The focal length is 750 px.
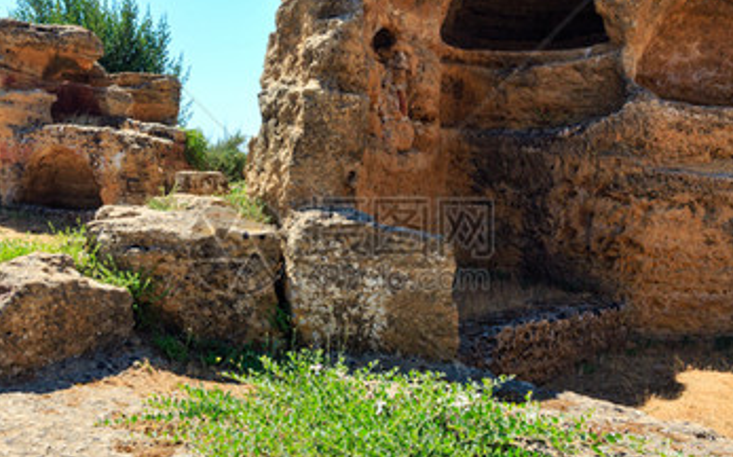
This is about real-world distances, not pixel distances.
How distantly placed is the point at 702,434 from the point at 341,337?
2749 millimetres

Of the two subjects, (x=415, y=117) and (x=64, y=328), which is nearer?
(x=64, y=328)

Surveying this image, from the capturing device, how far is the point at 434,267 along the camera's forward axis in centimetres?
626

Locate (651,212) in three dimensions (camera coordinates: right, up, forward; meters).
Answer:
(3.66, 0.19, 9.81)

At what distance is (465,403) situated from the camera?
185 inches

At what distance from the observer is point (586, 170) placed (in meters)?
10.0

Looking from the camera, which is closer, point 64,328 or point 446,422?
point 446,422

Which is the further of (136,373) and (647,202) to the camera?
(647,202)

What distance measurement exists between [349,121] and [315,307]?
7.75 feet

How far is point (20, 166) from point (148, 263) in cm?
1033

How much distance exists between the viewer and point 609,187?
32.5 ft

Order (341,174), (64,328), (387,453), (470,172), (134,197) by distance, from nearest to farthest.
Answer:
(387,453)
(64,328)
(341,174)
(470,172)
(134,197)

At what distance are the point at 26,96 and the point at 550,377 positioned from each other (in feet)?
39.3

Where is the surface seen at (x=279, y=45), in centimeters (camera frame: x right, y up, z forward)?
(-103, 214, 885)

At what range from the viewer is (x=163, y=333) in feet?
20.7

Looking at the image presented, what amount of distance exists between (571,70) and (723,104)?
2.52 m

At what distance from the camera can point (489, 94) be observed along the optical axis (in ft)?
36.6

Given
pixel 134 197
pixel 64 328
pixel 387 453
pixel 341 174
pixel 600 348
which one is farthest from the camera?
pixel 134 197

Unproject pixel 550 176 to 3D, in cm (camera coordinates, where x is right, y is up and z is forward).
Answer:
(250, 70, 1039)

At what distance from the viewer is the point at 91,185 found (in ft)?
54.4

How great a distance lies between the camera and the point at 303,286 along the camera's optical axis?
630cm

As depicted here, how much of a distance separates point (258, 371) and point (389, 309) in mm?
1176

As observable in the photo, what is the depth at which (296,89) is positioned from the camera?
7.89m
